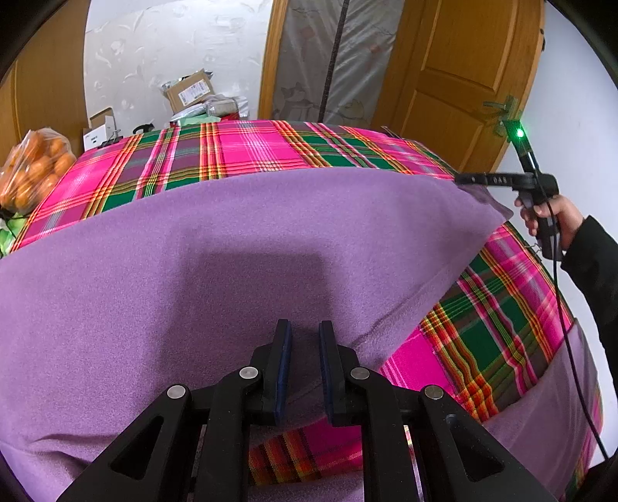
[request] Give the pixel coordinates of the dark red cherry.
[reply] I can't see the dark red cherry here.
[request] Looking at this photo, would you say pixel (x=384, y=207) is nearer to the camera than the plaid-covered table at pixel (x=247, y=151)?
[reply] Yes
